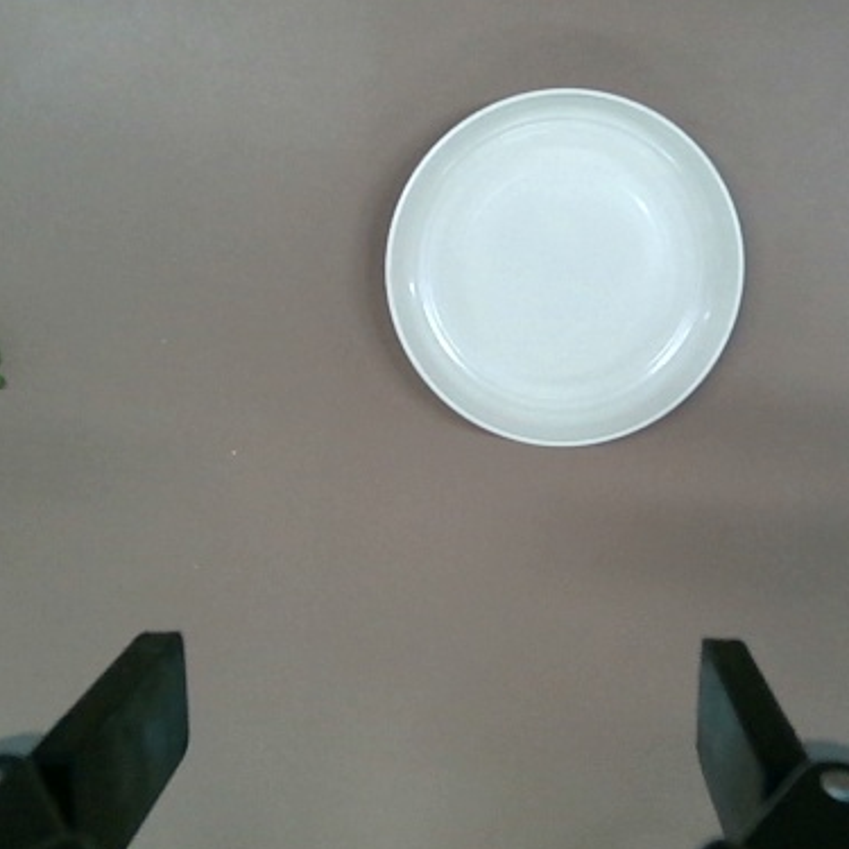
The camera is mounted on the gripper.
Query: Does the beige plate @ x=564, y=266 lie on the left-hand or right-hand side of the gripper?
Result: right
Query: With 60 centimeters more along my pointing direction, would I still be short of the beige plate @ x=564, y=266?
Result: No
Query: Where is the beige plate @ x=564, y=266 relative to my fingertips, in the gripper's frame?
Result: 4.6 centimeters to the right, 6.3 centimeters up and 34.8 centimeters forward
